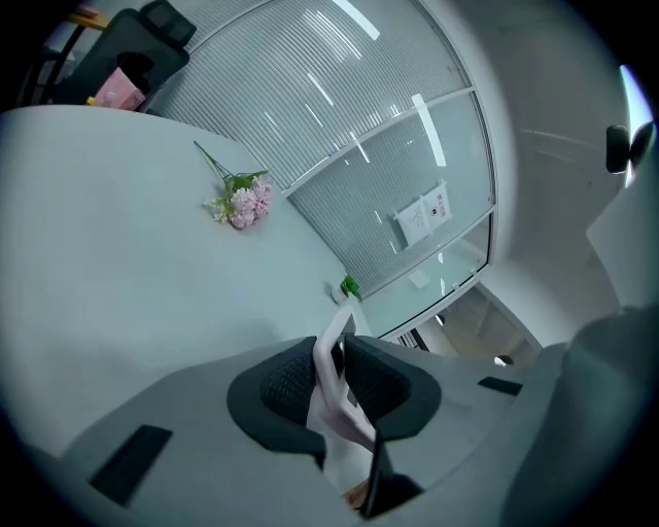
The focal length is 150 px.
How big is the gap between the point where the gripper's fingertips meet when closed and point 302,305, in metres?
0.241

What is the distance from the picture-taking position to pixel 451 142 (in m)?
0.801

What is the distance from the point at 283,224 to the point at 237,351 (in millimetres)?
458

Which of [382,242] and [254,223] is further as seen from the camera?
[382,242]

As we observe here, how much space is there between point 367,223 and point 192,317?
108.3 centimetres

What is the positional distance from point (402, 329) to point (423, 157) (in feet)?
6.783

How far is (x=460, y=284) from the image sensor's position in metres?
1.821

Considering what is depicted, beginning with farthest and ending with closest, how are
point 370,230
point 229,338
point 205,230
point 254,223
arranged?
point 370,230 → point 254,223 → point 205,230 → point 229,338

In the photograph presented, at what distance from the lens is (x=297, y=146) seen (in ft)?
2.385

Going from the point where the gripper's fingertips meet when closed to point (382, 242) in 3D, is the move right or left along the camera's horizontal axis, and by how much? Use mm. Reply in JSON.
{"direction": "right", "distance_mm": 400}

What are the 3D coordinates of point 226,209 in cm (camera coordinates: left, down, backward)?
(19.2, -9.9, -24.7)

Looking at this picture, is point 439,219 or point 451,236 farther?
point 451,236

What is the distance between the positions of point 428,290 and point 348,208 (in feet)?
5.241

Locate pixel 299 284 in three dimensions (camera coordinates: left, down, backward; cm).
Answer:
(7.8, 5.3, -37.9)

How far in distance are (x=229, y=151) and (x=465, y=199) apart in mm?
1717

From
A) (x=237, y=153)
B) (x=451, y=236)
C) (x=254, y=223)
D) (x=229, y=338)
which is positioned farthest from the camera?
(x=451, y=236)

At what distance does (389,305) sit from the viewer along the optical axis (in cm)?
178.6

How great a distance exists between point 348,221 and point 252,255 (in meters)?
0.850

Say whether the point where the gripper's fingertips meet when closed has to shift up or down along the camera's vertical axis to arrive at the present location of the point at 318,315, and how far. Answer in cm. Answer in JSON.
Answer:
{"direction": "down", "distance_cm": 7.6}

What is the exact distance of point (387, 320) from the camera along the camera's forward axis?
6.362 ft

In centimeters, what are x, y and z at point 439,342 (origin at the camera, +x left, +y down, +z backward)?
(-404.2, 294.8, -472.4)

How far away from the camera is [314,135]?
70.9 cm

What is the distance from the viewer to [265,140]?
0.675 metres

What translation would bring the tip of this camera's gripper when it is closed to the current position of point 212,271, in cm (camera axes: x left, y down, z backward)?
(16.7, -4.3, -7.1)

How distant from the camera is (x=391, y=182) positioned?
933mm

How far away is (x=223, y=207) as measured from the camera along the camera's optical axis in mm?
244
